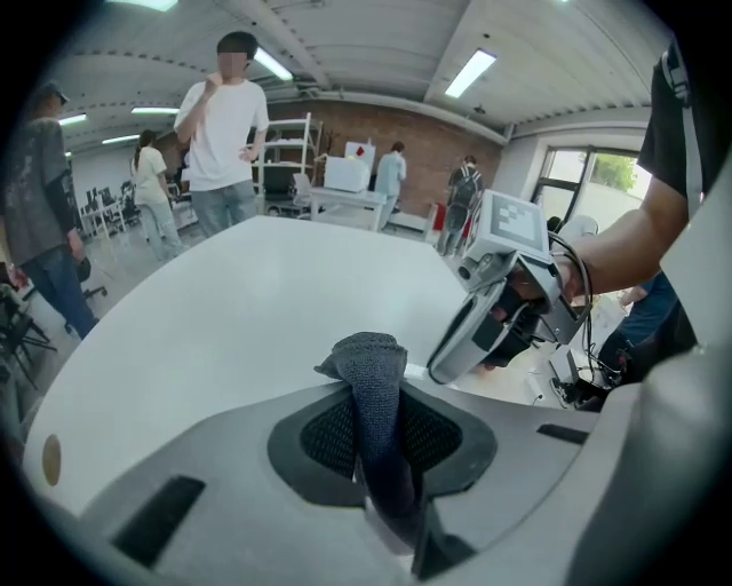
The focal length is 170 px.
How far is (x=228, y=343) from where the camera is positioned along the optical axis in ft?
0.533

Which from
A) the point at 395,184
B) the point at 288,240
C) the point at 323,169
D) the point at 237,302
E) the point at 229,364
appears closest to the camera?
the point at 229,364

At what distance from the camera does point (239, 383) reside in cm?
13.5

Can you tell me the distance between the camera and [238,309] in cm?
20.4

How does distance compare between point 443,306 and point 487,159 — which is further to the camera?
point 487,159

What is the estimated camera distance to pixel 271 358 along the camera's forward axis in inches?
6.62

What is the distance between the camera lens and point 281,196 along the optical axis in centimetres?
308.1

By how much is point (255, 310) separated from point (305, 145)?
4194mm

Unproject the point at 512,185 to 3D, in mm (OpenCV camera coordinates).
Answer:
(2908, -2229, 2646)

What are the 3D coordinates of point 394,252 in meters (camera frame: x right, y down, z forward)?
(0.060, -0.112, 0.457)

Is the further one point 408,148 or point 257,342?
point 408,148

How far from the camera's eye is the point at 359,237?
49.2cm

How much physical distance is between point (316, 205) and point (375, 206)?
524 mm

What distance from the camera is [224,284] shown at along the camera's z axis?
229 millimetres

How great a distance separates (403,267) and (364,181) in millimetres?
1566

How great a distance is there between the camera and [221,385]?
0.127m

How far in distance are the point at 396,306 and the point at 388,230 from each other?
3.779m
